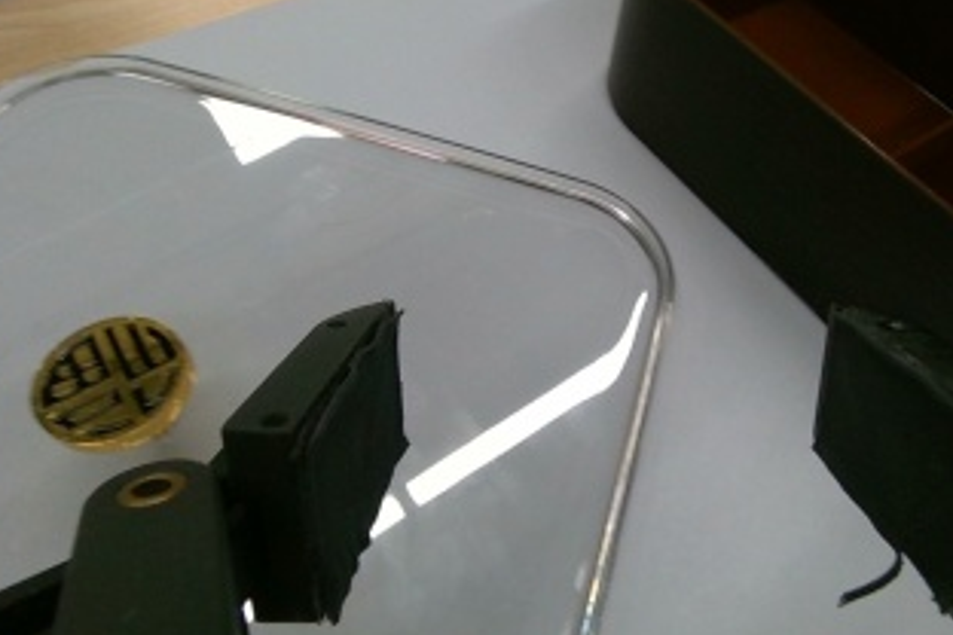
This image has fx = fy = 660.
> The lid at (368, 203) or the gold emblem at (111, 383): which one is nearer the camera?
the gold emblem
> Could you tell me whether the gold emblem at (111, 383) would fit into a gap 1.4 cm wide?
no
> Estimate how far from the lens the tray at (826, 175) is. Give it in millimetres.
about 195 mm
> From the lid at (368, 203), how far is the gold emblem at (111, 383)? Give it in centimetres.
about 10.3 cm
